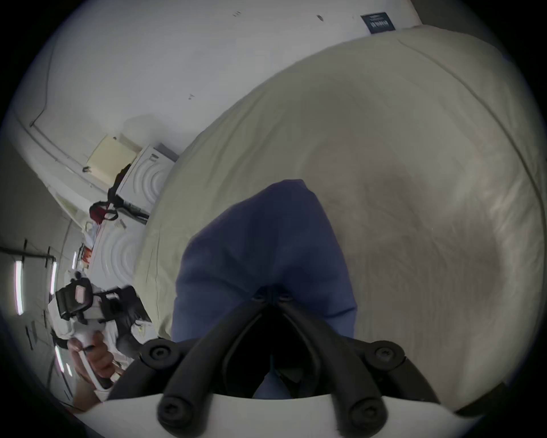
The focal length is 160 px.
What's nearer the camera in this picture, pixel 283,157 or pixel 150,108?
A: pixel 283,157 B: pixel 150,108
A
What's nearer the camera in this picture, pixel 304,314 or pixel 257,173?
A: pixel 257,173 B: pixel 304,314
B
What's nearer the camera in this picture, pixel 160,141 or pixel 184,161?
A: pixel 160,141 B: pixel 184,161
B
